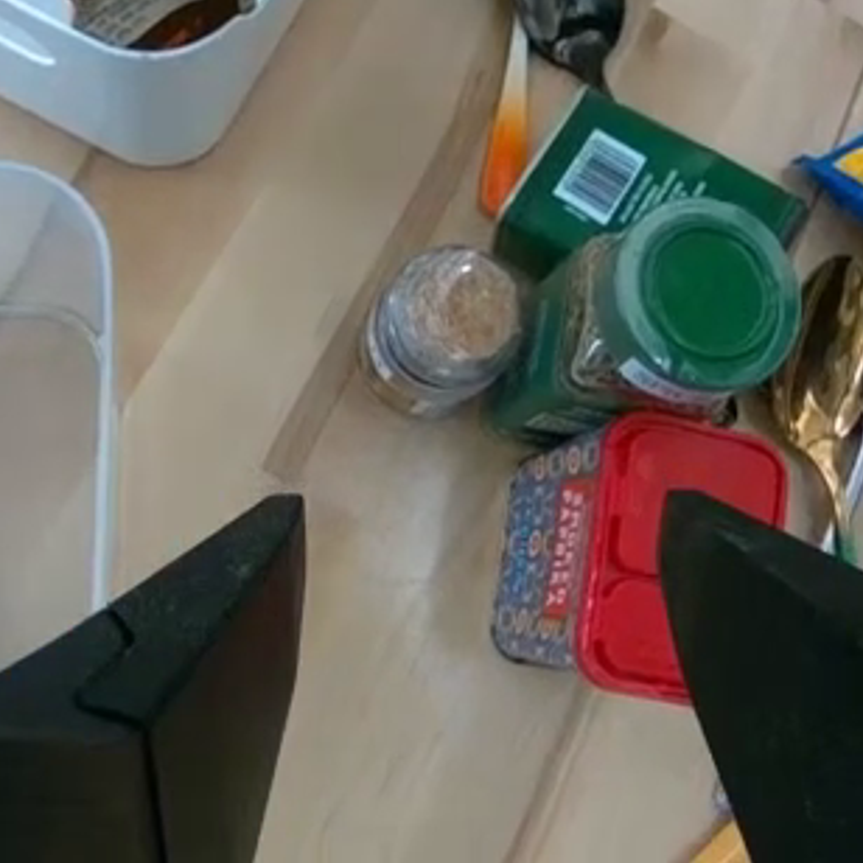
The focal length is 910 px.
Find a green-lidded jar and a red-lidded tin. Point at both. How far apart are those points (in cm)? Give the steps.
Green-lidded jar: at (662, 323), depth ≈ 19.3 cm
Red-lidded tin: at (587, 491), depth ≈ 22.1 cm
Difference in the image plane ≈ 4.1 cm
Depth difference = 22.1 - 19.3 = 2.8 cm
Distance = √(difference in the image plane² + depth difference²) = √(4.1² + 2.8²) = 5.0 cm
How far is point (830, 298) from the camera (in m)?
0.290
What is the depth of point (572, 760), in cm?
27.4
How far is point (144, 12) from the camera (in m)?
0.242
